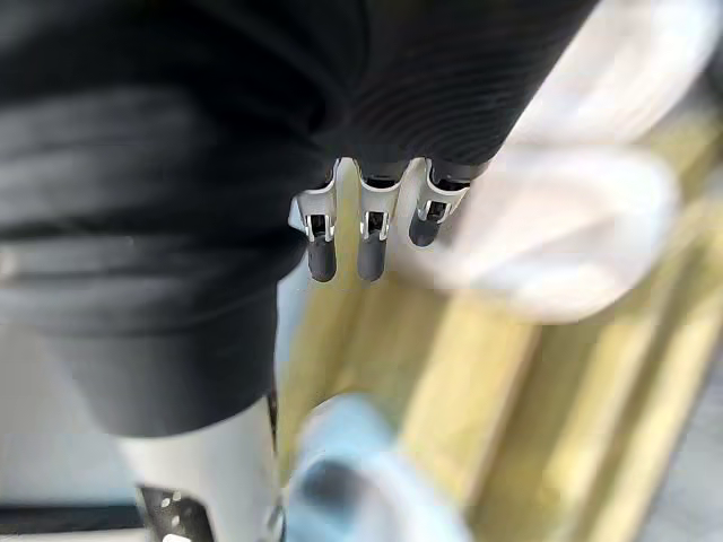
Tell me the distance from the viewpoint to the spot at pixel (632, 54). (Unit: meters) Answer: 0.168m
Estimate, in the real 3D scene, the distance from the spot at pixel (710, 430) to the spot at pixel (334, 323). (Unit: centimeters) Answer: 50.8cm
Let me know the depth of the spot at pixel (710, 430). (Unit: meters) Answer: 0.430m
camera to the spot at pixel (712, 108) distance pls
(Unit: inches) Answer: 9.6in
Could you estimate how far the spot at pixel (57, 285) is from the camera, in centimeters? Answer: 4.5cm
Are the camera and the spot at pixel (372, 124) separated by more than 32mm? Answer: yes
